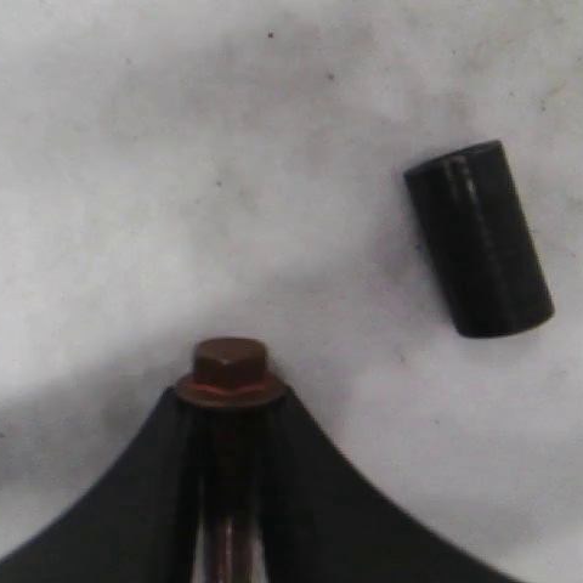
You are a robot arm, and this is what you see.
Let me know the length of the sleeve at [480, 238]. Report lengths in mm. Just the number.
32
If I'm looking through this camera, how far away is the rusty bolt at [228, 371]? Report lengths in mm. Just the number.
107
